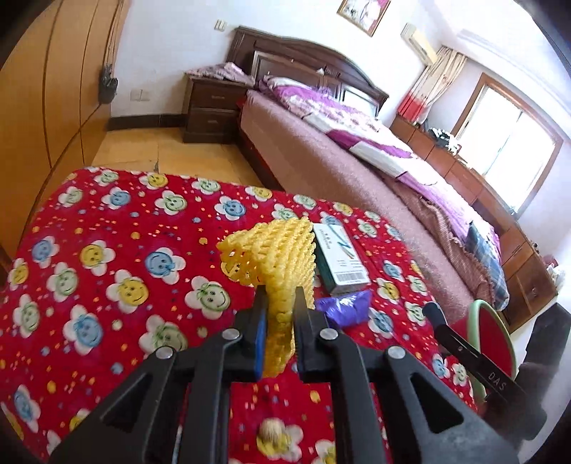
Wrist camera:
Find the distance between the red smiley-flower cloth seen at (117,257) and the camera. In centimeters, please. Answer in JSON.
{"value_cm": 16.3}

Find the distance between point (425,192) and the camera. In centimeters, please. Answer in JSON.
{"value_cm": 75.3}

Find the distance between point (284,58) and the camera. In centimeters, please. Answer in JSON.
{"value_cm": 144.6}

Find the distance between point (182,117) and the camera. In centimeters, please. Answer in JSON.
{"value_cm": 149.3}

